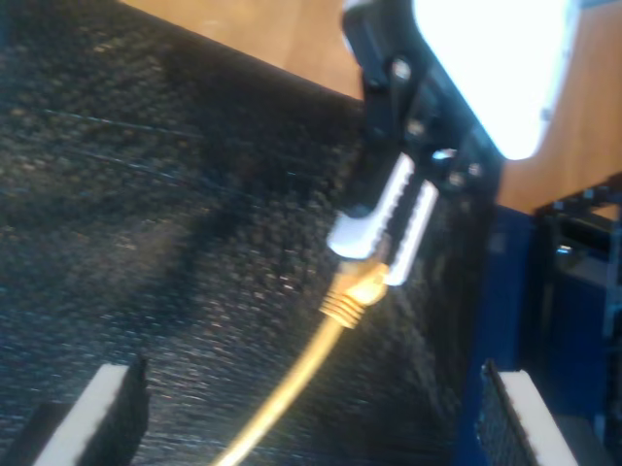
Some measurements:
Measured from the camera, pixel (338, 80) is 70.9 centimeters away.
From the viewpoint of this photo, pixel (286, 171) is 55.3 centimeters away.
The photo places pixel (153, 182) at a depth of 51.0 centimeters.
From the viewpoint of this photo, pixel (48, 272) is 47.4 centimeters away.
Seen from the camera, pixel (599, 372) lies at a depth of 54.0 centimeters.
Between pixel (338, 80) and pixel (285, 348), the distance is 34.2 centimeters.
